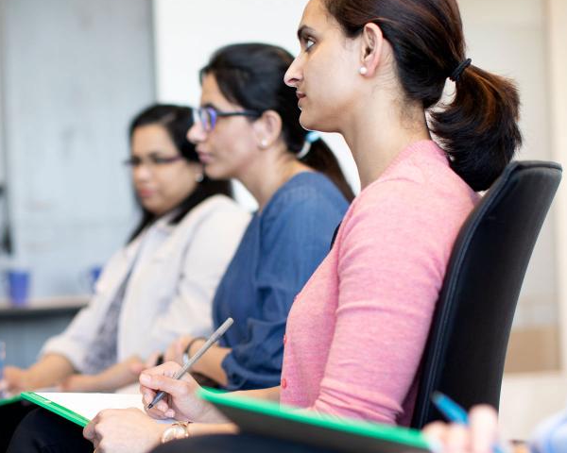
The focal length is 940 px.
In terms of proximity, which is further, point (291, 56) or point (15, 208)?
point (15, 208)

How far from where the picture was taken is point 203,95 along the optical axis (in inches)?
89.8

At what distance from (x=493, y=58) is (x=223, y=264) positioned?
2273 millimetres

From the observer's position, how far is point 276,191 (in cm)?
202

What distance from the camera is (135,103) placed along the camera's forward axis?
3.89 metres

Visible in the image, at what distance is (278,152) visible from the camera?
7.18ft

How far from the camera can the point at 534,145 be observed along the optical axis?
166 inches

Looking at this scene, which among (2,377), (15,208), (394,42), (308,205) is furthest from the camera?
(15,208)

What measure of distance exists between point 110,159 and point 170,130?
115 cm

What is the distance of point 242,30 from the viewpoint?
3997mm

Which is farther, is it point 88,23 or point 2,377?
point 88,23

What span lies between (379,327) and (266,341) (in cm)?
72

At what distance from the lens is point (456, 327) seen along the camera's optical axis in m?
1.11

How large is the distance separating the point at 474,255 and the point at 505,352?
0.21m

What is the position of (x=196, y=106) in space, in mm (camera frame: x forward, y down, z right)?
(3872, -498, -361)

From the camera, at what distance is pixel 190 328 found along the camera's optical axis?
2.31 metres

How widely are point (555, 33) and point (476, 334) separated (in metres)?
3.41

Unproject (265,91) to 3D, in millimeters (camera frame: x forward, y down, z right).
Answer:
(2197, -318, -43)

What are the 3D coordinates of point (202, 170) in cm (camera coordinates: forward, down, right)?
(278, -17, -24)

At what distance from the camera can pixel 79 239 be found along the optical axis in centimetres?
384

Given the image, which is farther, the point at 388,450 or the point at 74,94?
the point at 74,94

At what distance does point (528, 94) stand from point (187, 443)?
362 cm

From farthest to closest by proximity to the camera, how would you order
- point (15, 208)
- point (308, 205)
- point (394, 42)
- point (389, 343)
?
point (15, 208) > point (308, 205) > point (394, 42) > point (389, 343)
